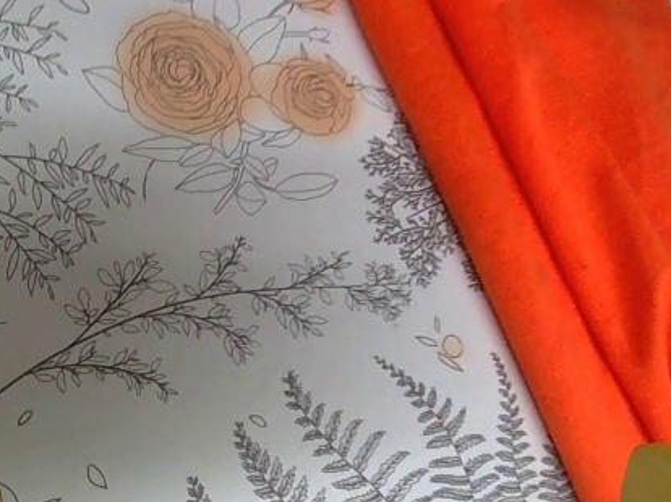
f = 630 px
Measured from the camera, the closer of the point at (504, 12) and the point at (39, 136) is the point at (39, 136).
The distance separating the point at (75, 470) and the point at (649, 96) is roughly 240 millimeters.
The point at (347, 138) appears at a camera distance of 202 millimeters.
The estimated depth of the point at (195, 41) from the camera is 186 millimeters.
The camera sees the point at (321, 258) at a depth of 188 millimeters.
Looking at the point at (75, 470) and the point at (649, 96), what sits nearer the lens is the point at (75, 470).
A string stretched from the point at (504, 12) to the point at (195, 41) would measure 106 millimeters.
